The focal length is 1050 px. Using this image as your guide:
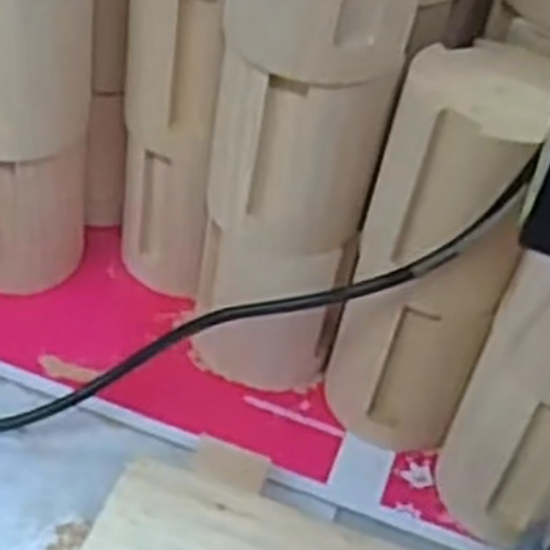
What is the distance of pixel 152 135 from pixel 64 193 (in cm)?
6.2

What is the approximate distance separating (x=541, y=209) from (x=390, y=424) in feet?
0.957

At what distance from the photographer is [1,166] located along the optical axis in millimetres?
545

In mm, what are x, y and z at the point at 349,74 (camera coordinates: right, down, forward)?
(30, -83, 450)

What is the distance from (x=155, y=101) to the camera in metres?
0.546

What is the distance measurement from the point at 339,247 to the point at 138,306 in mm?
147

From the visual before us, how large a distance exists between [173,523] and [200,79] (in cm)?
21.6

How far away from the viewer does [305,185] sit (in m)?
0.491

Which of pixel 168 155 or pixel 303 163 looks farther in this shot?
pixel 168 155

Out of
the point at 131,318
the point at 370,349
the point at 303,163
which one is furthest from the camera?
the point at 131,318

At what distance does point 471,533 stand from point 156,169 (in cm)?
25.2

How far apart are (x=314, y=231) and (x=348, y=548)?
14.8cm

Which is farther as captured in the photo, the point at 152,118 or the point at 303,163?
the point at 152,118

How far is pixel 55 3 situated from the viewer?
494 mm

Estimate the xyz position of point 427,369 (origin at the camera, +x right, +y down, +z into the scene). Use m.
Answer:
(0.075, 0.047, 0.528)

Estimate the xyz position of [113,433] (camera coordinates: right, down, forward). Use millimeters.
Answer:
(-84, 82, 537)

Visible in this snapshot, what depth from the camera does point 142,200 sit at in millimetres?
598

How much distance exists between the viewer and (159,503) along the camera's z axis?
0.476 meters

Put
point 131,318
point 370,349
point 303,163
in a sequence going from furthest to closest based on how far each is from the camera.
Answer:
point 131,318 > point 370,349 > point 303,163

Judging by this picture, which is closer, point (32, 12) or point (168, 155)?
point (32, 12)

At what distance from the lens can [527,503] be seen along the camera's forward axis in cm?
50.3

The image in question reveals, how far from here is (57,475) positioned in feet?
1.685

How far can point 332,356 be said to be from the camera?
1.875 feet
